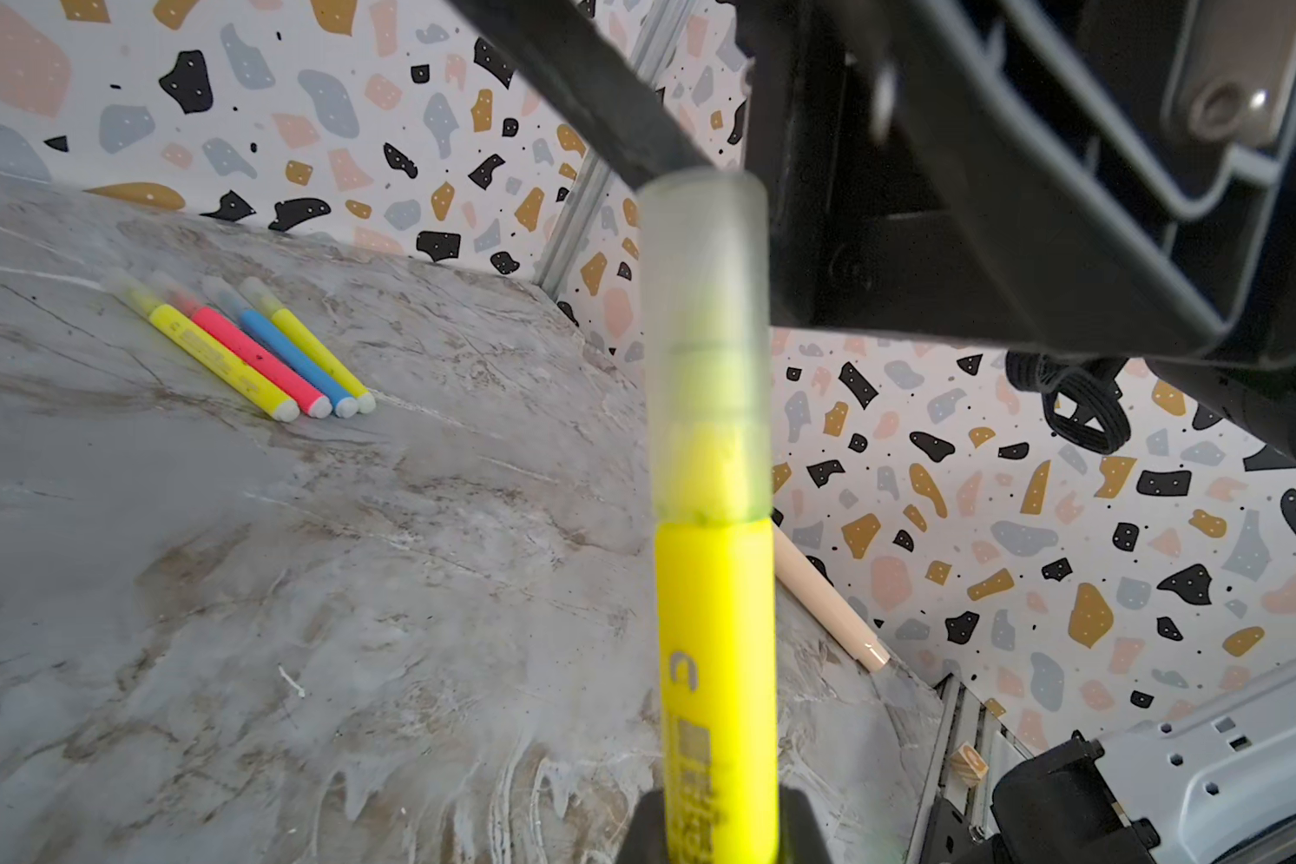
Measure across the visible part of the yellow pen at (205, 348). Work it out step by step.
True size: about 14.2 cm
Edge pixels: (109, 274), (295, 418)
Apparent size = sqrt((295 - 109)^2 + (418 - 274)^2) = 235 px
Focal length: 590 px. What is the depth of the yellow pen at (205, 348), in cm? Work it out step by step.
Depth = focal length * true size / apparent size = 590 * 14.2 / 235 = 35.7 cm
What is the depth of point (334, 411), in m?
0.404
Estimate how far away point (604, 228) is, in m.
0.807
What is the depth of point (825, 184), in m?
0.116
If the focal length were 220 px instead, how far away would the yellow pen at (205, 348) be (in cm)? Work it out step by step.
Depth = focal length * true size / apparent size = 220 * 14.2 / 235 = 13.3 cm
